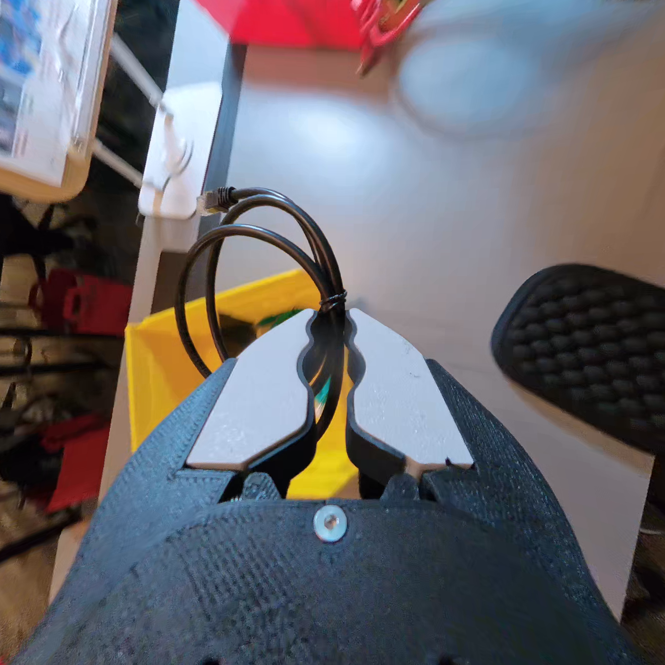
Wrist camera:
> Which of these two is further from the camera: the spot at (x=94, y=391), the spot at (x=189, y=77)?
the spot at (x=94, y=391)
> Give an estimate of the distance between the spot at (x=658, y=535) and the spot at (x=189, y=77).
150.3 cm
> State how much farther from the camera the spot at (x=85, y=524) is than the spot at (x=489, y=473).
45.2 cm
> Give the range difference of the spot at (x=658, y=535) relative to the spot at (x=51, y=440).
-76.5 cm
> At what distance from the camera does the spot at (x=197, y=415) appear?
7.5 cm
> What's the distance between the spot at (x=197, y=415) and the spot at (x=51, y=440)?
211.3 cm
